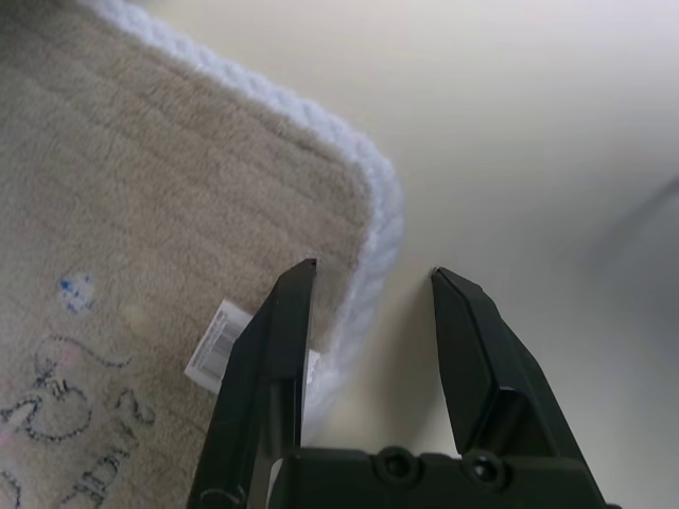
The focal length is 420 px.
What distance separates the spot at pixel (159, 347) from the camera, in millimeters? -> 139 mm
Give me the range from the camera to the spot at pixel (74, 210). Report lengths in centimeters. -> 14.8 cm
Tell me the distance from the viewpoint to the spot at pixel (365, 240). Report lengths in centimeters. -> 13.5 cm
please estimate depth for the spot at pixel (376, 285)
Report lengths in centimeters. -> 13.7 cm
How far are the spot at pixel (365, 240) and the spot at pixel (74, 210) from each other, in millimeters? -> 104 mm
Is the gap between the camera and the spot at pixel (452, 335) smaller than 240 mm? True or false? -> true
